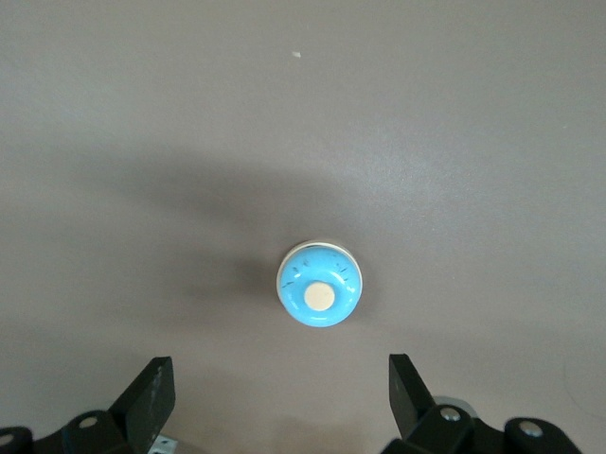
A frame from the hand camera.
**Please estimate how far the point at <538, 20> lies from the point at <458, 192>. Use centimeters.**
13.0

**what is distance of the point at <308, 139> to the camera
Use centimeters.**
27.1

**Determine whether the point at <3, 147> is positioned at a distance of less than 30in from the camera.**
Yes.

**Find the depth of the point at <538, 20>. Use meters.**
0.255

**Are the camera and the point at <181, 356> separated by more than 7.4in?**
Yes.

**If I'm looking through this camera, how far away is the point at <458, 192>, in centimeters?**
27.3

